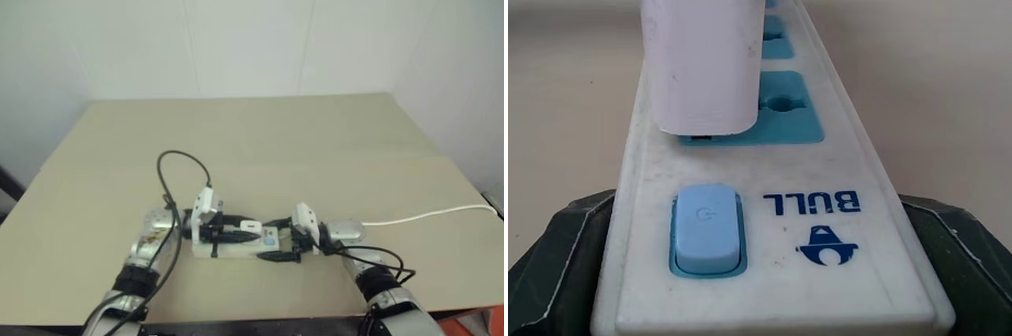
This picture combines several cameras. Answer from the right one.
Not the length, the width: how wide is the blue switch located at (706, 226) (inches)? 0.5
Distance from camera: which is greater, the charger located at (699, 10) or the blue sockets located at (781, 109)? blue sockets
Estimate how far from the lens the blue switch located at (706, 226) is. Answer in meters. 0.070
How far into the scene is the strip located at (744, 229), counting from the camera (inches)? 2.9
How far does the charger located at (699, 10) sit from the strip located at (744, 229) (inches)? 1.5
